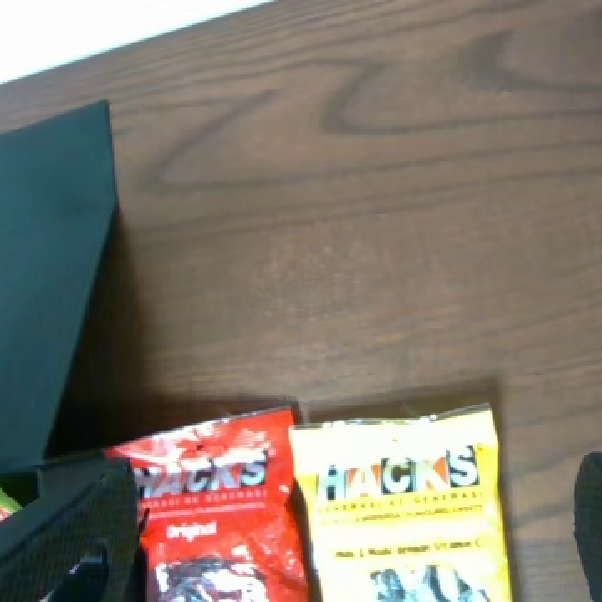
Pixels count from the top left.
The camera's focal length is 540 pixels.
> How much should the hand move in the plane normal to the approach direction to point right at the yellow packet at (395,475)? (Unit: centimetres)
Go 2.5 centimetres right and 13.6 centimetres down.
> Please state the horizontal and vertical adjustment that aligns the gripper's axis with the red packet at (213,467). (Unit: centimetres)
It's 8.1 centimetres left and 15.4 centimetres down.
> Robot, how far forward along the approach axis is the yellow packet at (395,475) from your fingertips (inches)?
It's 6.1 inches.
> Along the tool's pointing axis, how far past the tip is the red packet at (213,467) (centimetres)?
I'd say 17.9 centimetres.
